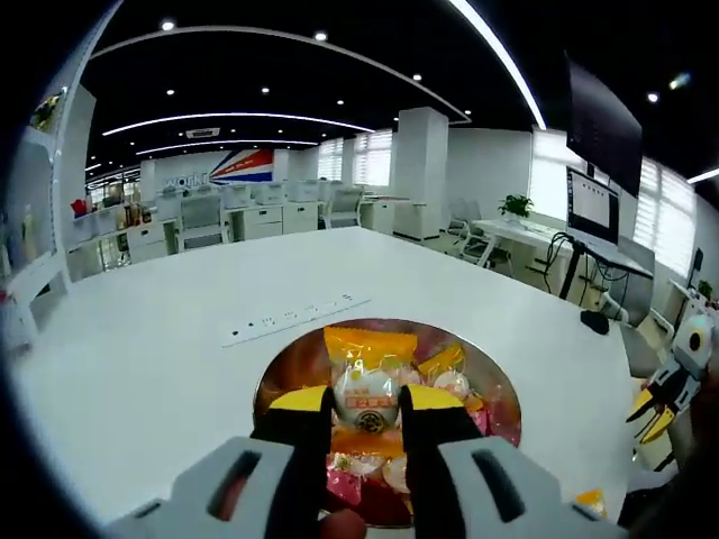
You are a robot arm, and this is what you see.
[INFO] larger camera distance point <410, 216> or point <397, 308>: point <410, 216>
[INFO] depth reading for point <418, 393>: 0.10 m
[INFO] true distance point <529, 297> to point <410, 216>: 3.52 m
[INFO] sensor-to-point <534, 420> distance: 0.19 m
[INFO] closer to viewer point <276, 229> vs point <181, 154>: point <276, 229>
